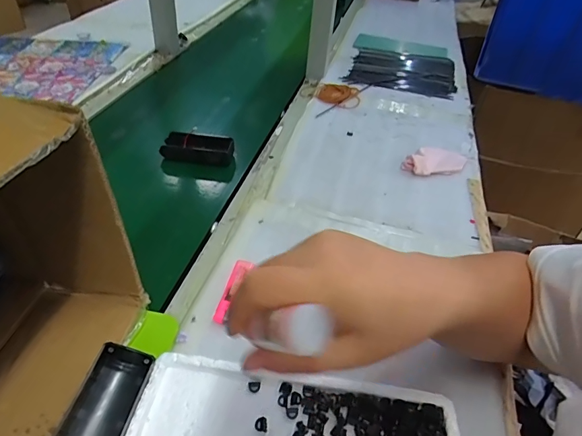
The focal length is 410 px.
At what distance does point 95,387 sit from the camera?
1.087ft

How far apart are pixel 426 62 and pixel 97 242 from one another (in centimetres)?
78.7

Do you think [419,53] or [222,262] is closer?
[222,262]

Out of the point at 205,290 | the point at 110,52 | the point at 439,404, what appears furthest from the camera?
the point at 110,52

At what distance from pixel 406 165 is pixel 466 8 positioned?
1675 millimetres

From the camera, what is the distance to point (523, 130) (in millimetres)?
1073

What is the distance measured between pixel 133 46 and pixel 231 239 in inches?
31.06

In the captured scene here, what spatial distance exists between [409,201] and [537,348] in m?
0.276

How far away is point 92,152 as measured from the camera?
0.291 metres

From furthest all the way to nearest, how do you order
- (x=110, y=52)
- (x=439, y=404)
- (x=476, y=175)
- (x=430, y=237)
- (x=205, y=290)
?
(x=110, y=52) > (x=476, y=175) > (x=430, y=237) > (x=205, y=290) > (x=439, y=404)

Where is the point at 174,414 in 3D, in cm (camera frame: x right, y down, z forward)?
(-9.2, 15.6, 32.3)

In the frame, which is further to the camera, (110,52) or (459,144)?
(110,52)

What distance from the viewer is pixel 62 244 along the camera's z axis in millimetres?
367

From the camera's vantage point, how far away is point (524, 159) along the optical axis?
1.144 metres

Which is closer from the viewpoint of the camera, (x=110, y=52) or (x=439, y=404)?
(x=439, y=404)

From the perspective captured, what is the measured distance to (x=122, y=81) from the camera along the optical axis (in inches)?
30.92

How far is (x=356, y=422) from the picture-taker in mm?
327

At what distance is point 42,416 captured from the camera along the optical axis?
0.316m

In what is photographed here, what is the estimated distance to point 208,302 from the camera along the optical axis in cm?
41.9

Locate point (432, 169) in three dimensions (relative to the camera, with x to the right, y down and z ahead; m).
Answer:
(0.211, -0.072, 0.609)

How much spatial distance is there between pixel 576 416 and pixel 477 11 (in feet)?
7.113

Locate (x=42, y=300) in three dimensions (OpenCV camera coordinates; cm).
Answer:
(-24.4, 8.1, 40.1)

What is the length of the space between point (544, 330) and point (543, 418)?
20.26 inches
